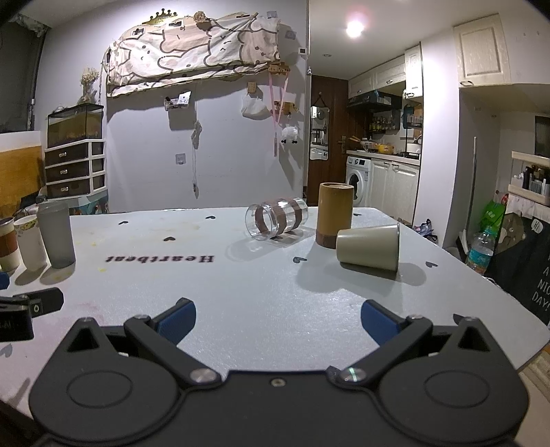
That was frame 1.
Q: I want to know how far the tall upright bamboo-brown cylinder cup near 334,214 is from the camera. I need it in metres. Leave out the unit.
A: 0.471
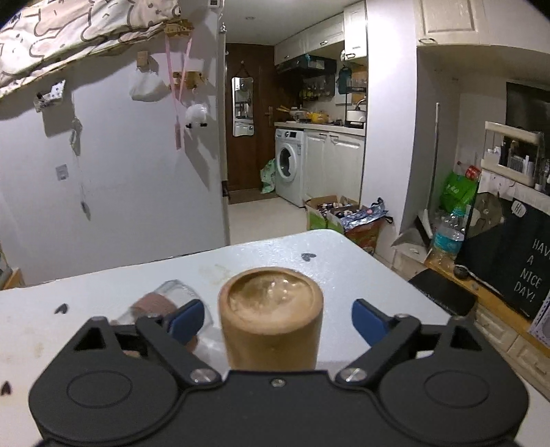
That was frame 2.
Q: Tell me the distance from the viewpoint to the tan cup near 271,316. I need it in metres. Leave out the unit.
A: 0.140
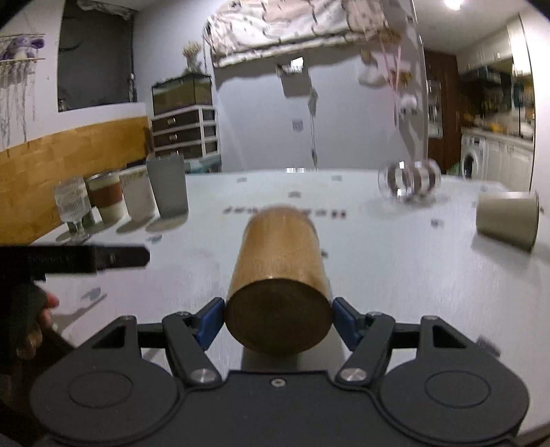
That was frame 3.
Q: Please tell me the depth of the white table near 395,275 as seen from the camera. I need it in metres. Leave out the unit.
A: 0.239
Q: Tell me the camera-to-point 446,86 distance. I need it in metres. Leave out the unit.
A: 2.301
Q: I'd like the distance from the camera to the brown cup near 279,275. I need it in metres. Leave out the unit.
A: 0.111
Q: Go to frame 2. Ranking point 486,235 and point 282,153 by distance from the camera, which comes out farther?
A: point 282,153
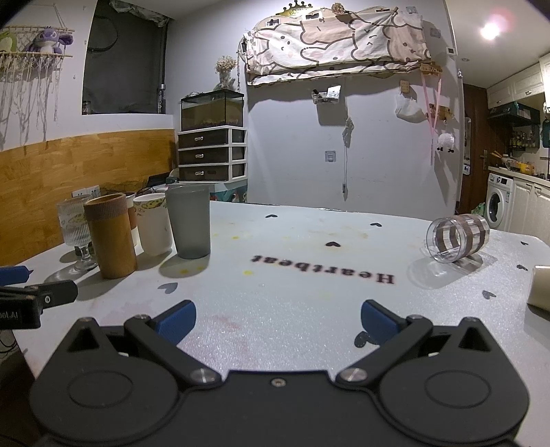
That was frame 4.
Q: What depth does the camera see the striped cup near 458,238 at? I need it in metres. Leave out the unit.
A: 0.347
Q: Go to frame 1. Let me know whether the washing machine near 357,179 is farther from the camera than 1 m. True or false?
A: True
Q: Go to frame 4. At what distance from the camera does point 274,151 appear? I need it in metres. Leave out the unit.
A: 1.292
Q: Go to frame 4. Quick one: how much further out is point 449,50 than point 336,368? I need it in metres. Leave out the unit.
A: 0.570
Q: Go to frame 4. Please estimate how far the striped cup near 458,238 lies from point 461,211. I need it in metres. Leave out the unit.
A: 3.086
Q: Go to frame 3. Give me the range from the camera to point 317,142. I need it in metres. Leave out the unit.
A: 1.238
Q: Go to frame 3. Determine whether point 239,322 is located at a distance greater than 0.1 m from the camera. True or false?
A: True
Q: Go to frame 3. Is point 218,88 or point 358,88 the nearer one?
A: point 358,88
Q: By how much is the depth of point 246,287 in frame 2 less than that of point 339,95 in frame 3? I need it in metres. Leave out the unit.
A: 0.933
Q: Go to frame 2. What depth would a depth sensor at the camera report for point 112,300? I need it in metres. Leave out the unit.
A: 0.301
